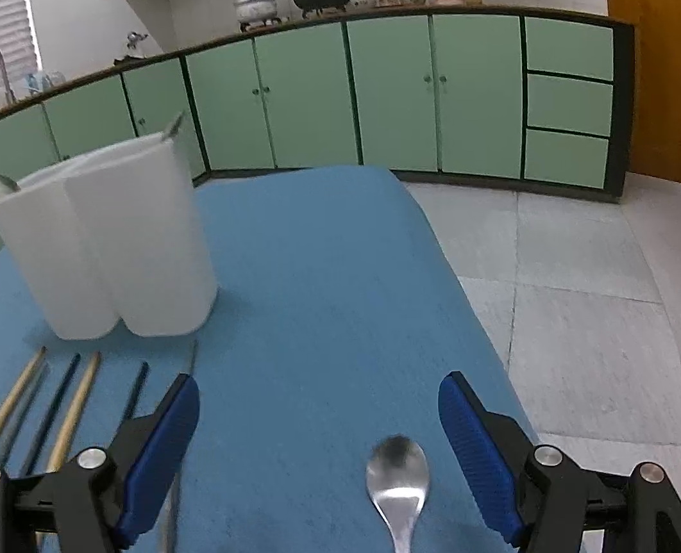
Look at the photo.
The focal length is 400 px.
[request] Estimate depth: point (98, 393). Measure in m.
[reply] approx. 0.202 m
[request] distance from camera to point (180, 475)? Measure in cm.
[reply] approx. 15.7 cm
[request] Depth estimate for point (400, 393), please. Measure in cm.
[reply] approx. 18.9 cm
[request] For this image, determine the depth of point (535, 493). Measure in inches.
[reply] approx. 2.5 in
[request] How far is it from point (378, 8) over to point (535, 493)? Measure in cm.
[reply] approx. 175.2 cm
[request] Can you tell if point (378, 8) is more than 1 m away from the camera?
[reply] yes
